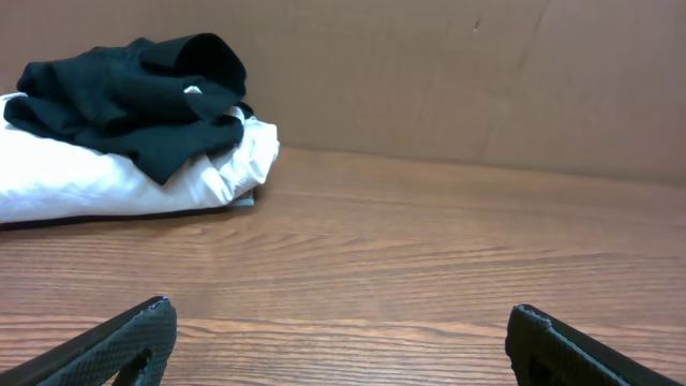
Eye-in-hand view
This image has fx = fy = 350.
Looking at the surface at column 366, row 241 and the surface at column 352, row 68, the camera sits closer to the surface at column 366, row 241.
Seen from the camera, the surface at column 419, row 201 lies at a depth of 514 millimeters.
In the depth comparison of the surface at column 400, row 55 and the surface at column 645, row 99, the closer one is the surface at column 400, row 55.
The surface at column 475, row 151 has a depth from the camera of 658 millimeters.
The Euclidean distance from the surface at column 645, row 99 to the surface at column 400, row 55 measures 471 millimeters.
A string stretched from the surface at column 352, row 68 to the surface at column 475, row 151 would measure 286 millimeters.
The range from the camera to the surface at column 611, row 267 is 439 millimeters.
